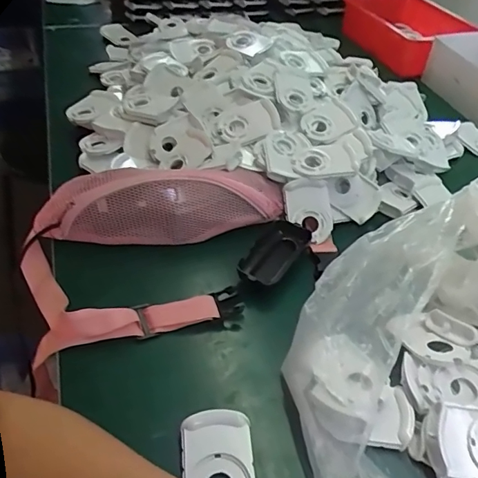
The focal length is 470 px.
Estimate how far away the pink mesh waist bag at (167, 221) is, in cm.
53.7
